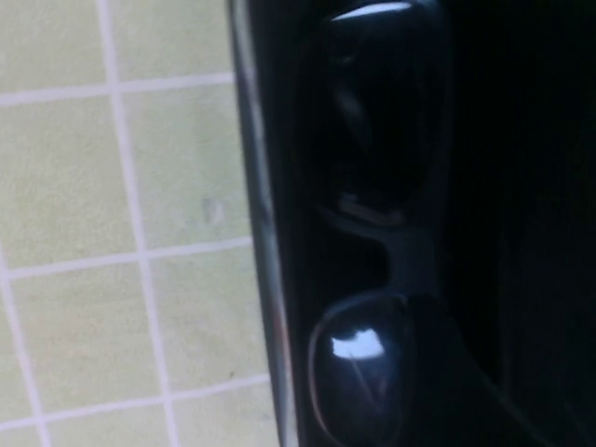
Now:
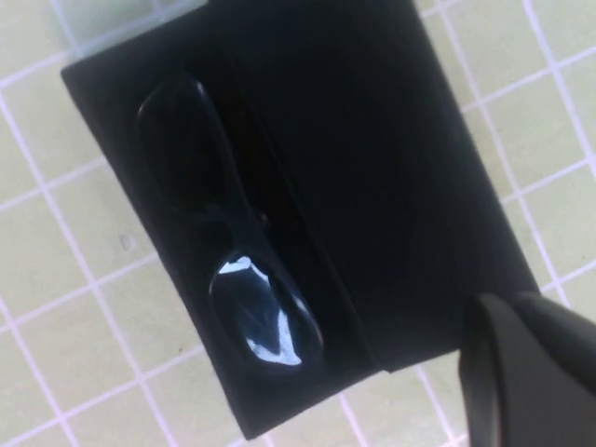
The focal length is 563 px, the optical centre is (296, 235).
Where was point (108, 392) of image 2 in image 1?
[115, 403]
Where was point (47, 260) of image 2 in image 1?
[85, 199]
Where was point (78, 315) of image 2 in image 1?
[107, 290]
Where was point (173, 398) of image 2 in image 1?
[201, 432]
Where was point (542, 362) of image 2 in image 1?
on the gripper
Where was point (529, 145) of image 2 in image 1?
out of view
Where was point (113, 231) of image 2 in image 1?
[196, 188]
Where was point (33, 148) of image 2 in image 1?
[117, 20]
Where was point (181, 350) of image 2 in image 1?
[232, 375]
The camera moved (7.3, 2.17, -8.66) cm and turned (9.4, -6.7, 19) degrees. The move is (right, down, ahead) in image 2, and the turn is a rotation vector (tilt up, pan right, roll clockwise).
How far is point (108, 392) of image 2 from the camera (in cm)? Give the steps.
Same point in image 1: (115, 403)
Lens distortion: small
With the camera's turn undone = (115, 403) rotated by (-9.4, 6.7, -19) degrees = (256, 545)
Disparity in y = 545 - 392 = 153 px
Pixels from centre = 545 - 235 = 310 px
Depth = (focal length * move down - pixels from centre * move ahead) / disparity = (563 * 2.17 - 310 * (-8.66)) / 153 = (1221.71 - (-2684.6)) / 153 = 3906.31 / 153 = 25.5 cm
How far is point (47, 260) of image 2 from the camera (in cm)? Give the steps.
Same point in image 1: (85, 199)
Lens distortion: small
With the camera's turn undone = (85, 199) rotated by (-9.4, 6.7, -19) degrees = (169, 348)
Disparity in x = 169 - 47 = 122 px
Pixels from centre = 169 - 296 = -127 px
Depth = (focal length * move right - pixels from centre * move ahead) / disparity = (563 * 7.3 - (-127) * (-8.66)) / 122 = (4109.9 - 1099.82) / 122 = 3010.08 / 122 = 24.7 cm
